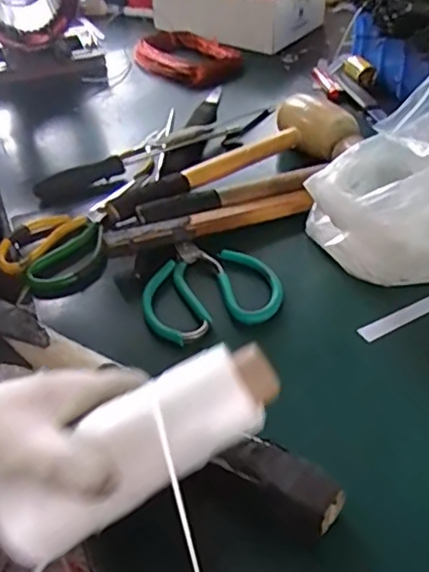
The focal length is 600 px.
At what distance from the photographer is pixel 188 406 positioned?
315 mm

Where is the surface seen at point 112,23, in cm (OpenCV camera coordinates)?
(-18.6, -47.8, 112.6)

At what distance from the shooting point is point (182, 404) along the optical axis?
315 mm

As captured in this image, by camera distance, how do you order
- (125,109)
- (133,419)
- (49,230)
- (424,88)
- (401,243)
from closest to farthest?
(133,419) → (424,88) → (401,243) → (49,230) → (125,109)

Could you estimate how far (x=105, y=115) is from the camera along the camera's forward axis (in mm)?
862

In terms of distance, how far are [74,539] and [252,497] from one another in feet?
0.37

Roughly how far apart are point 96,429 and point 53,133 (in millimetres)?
638

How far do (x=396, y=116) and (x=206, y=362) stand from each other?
28.8 cm

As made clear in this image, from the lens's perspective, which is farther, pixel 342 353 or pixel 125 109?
pixel 125 109

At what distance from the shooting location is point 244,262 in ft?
1.84

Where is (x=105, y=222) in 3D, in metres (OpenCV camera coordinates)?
(-0.113, -0.065, 0.626)

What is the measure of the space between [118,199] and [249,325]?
0.740 ft

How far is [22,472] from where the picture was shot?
30.4 cm

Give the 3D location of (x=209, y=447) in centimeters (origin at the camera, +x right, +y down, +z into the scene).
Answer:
(-0.3, 8.8, 32.2)

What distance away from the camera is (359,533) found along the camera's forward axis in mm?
375

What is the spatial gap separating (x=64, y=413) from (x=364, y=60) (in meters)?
0.72

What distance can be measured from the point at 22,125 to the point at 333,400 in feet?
2.25

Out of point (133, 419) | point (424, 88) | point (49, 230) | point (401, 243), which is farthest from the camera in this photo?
point (49, 230)

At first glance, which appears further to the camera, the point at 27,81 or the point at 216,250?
the point at 27,81

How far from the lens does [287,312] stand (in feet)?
1.69

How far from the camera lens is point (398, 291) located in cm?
53.6

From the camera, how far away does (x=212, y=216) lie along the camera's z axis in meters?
0.60

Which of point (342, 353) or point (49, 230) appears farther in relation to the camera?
point (49, 230)
